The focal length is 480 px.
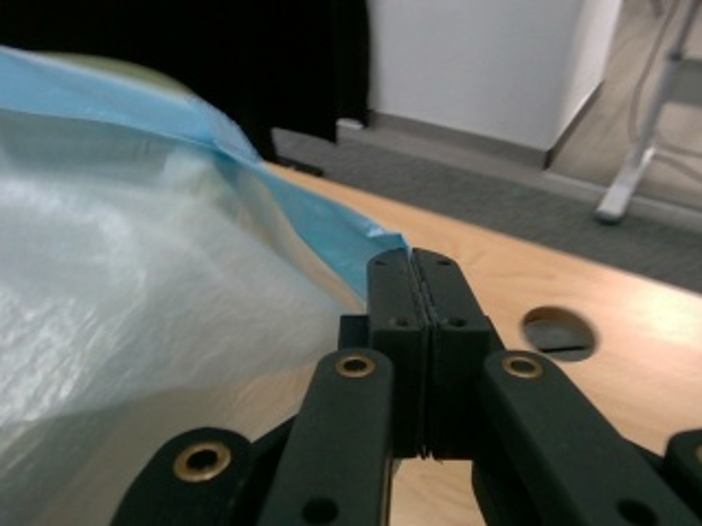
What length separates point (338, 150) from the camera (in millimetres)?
1884

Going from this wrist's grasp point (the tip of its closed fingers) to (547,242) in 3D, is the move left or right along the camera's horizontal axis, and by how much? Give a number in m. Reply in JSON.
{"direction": "right", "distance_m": 0.559}

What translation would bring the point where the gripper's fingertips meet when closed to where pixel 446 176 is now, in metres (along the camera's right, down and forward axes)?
(0.326, -0.313, 1.565)

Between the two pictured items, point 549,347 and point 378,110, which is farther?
point 378,110

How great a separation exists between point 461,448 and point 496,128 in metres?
1.764

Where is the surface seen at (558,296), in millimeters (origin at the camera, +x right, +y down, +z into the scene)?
(149, 25, 337)

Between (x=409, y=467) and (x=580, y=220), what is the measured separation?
1.387 metres

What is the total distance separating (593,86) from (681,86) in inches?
22.68

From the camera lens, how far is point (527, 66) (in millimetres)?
1520

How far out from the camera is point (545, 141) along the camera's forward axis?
164.3 cm

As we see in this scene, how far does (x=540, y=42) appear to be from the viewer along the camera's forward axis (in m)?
1.460

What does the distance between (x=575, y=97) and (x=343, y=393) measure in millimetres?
1941

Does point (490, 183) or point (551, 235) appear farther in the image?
point (490, 183)

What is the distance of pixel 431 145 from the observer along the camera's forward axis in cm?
182.7

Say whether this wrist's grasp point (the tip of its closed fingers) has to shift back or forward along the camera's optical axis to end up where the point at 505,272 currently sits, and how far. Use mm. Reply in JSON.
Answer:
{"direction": "forward", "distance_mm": 248}

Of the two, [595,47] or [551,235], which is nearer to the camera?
[551,235]

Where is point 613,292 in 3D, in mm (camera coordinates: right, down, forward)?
(189, 21, 337)

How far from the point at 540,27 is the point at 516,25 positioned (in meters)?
0.073

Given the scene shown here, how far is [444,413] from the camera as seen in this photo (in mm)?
79

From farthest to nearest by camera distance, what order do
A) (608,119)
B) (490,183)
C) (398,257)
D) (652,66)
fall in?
(652,66) > (608,119) > (490,183) > (398,257)

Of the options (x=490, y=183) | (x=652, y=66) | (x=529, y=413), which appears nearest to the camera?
(x=529, y=413)

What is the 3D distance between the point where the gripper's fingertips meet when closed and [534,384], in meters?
0.049

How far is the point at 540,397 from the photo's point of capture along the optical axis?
63 mm

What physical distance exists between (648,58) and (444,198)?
69.05 inches

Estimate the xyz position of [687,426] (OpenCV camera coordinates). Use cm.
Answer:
(18.5, 9.0, 25.4)

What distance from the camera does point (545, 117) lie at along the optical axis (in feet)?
5.222

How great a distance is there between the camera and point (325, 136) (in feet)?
5.026
